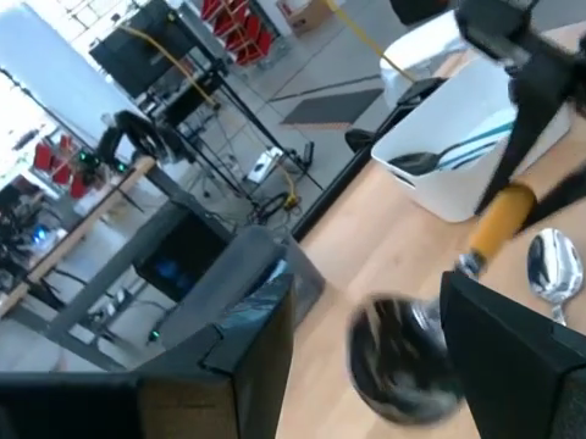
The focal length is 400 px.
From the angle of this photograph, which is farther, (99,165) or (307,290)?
(99,165)

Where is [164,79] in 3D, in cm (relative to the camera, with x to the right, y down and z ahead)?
(-85.2, -93.2, 271.0)

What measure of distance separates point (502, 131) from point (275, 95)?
4.813 m

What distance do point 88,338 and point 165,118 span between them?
1.644 meters

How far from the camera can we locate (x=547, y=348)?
0.196ft

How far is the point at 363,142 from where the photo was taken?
0.673 metres

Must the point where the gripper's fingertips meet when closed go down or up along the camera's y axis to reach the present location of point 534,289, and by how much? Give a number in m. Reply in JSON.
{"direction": "down", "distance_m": 0.038}

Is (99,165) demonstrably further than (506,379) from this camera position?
Yes

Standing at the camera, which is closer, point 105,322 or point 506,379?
point 506,379

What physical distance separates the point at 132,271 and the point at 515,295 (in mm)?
2875

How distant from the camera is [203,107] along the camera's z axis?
2.959 meters

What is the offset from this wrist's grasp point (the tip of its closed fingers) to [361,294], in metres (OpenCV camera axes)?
(0.060, 0.066, 0.340)

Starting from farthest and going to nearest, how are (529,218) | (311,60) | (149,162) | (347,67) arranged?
(311,60) > (347,67) > (149,162) > (529,218)

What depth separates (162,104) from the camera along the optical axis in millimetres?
2867

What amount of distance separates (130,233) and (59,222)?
46.1 cm

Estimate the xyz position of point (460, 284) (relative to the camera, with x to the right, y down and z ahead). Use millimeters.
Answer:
(40, 15, 90)

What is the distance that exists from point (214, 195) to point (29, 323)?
1.844 meters

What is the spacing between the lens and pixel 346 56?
4509 mm

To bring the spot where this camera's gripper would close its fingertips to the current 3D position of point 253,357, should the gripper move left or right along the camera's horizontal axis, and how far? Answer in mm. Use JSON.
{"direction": "left", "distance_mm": 26}

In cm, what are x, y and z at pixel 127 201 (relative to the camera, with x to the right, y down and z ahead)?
(-113.4, -12.2, 282.2)

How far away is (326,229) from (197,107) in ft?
8.439

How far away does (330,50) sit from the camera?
16.717 ft

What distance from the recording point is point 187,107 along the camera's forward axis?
2.908 meters

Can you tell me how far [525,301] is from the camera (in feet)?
1.019

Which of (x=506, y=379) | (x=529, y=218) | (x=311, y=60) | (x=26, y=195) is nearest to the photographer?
(x=506, y=379)

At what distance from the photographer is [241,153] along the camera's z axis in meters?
3.882

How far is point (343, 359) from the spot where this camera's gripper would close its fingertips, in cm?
31.8
